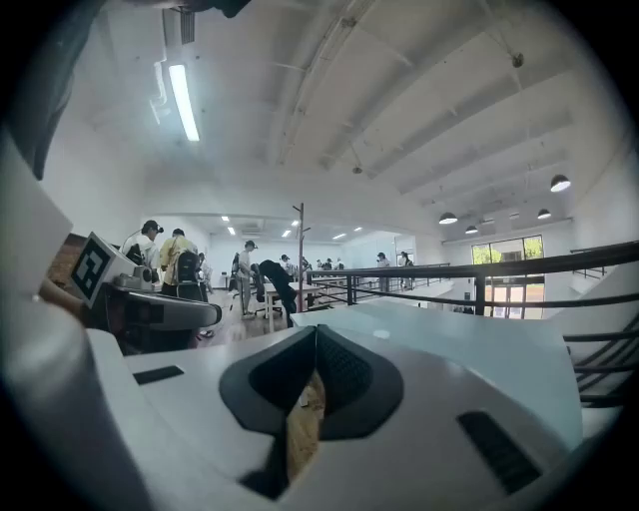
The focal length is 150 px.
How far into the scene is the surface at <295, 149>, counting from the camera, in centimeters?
302.2 cm
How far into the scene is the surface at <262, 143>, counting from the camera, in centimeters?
264.3 cm
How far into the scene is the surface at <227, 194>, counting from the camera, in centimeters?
290.8 cm
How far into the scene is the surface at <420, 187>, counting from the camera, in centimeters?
422.3 cm
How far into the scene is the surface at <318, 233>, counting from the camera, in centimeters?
524.2 cm
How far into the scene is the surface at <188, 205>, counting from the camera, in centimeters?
255.2 cm
